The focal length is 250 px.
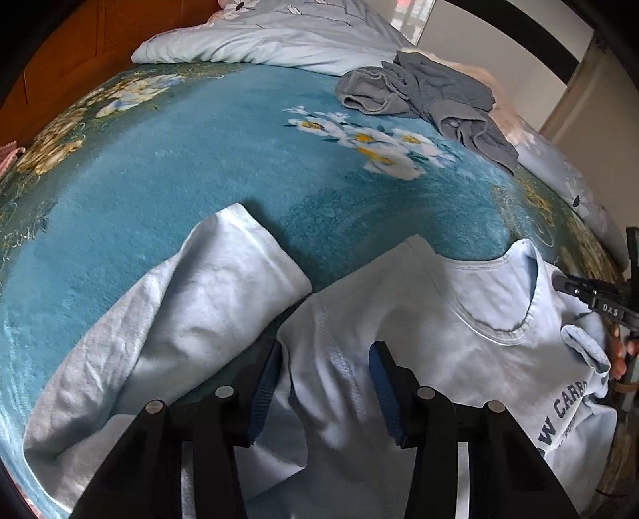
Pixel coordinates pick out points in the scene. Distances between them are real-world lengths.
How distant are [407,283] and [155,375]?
6.17 inches

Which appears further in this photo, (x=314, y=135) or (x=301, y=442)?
(x=314, y=135)

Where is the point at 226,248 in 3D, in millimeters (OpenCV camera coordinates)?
(-58, -19, 139)

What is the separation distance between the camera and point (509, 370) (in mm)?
135

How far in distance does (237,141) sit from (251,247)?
0.142 metres

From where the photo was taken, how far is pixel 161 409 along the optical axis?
0.199ft

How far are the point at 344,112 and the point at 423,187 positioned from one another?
0.543 ft

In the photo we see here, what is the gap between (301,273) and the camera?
13.9 cm

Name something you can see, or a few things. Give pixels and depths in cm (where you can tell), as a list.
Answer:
- pale blue T-shirt (471, 351): 13.6 cm
- light blue quilt (271, 40)
- teal flowered blanket (199, 168): 17.8 cm
- spread sleeve (179, 319): 11.5 cm

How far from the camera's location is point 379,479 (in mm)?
93

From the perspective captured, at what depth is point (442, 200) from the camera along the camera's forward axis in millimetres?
217

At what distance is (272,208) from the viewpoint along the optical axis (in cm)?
16.8

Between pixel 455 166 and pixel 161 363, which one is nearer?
pixel 161 363

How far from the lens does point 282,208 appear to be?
0.169 m

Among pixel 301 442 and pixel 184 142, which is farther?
pixel 184 142

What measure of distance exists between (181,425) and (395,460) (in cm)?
10.4

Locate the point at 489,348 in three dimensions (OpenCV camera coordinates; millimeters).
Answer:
(118, 48, 140)

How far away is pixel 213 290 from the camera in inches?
4.96
